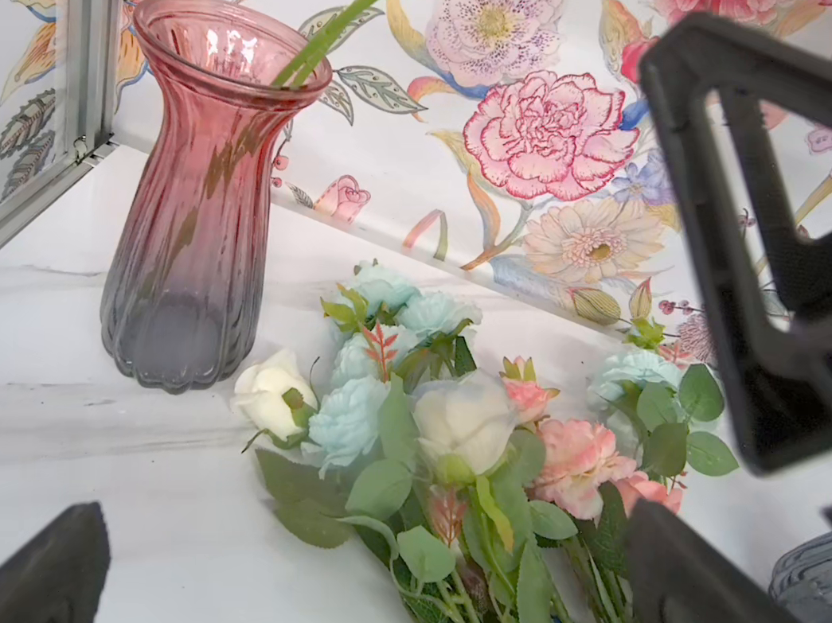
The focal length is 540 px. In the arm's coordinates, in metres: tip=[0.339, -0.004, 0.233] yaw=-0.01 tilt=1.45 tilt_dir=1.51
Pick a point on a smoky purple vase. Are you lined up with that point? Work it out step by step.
Smoky purple vase: pixel (186, 272)
Where the gripper would land if lowered straight down: below the picture
Gap right in the picture ≈ -0.066 m
Gap up in the picture ≈ 0.195 m
Picture right, in the arm's axes = (cos(yaw), sin(yaw)) = (cos(-0.01), sin(-0.01)) = (1.000, -0.010)
Picture up, in the arm's axes = (-sin(yaw), cos(yaw)) = (0.010, 1.000)
Move = gap right × picture right + gap up × picture up = -0.066 × (1.000, -0.010) + 0.195 × (0.010, 1.000) = (-0.064, 0.196) m
New position = tip + move = (0.339, -0.004) + (-0.064, 0.196) = (0.275, 0.192) m
Distance to move = √((-0.064)² + 0.196²) = 0.206 m
Lined up (within 0.02 m)? 0.206 ≥ 0.02, so no
